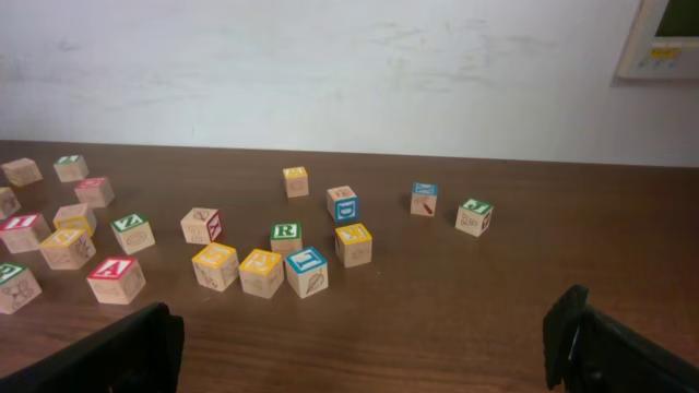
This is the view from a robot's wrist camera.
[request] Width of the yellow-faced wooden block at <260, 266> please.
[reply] 1.6 inches.
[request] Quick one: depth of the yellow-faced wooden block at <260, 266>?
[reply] 12.9 inches.
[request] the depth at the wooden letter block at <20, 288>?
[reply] 12.7 inches.
